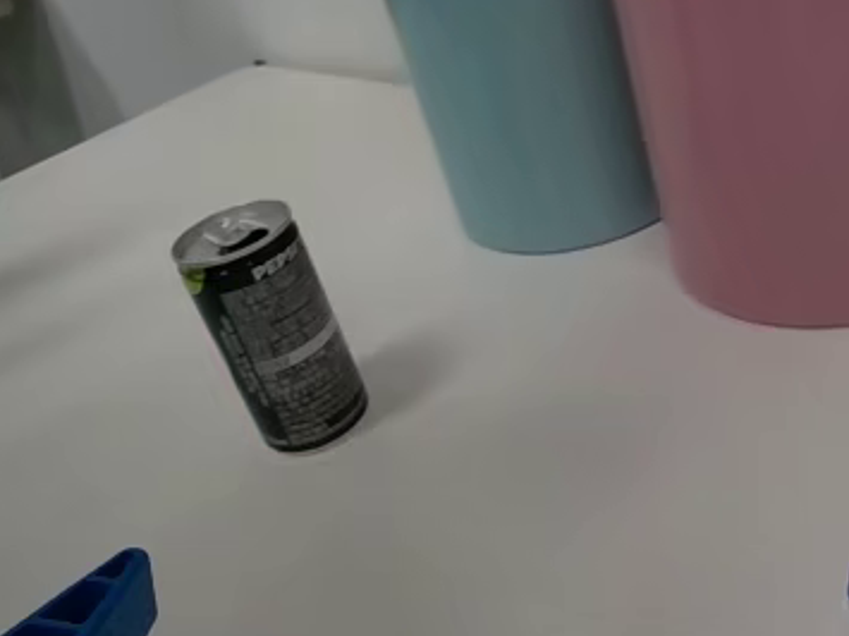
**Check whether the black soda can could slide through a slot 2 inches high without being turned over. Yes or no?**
no

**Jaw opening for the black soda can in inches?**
roughly 1.9 inches

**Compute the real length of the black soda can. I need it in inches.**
roughly 4.4 inches

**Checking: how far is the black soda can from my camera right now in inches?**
roughly 14.7 inches

